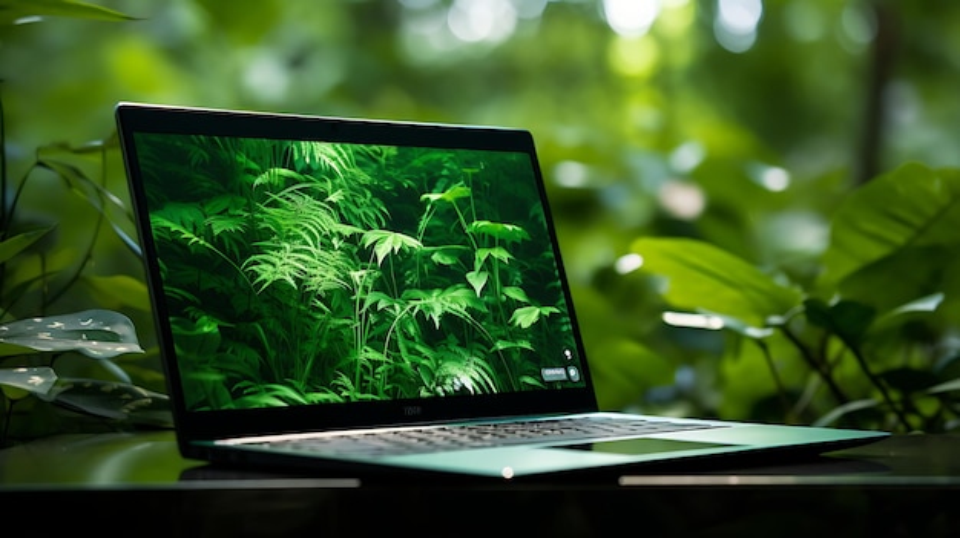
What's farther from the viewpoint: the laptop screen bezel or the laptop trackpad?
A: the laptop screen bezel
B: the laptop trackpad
A
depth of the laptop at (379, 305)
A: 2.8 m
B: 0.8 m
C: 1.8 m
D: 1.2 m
D
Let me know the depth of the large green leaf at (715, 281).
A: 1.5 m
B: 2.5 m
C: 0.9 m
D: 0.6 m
A
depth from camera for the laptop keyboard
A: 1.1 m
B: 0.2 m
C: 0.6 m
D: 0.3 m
A
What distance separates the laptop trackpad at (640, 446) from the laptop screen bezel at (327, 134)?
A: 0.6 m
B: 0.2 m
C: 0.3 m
C
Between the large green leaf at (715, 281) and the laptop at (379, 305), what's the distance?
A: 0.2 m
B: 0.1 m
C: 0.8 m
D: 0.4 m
D
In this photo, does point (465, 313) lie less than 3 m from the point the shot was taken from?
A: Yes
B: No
A
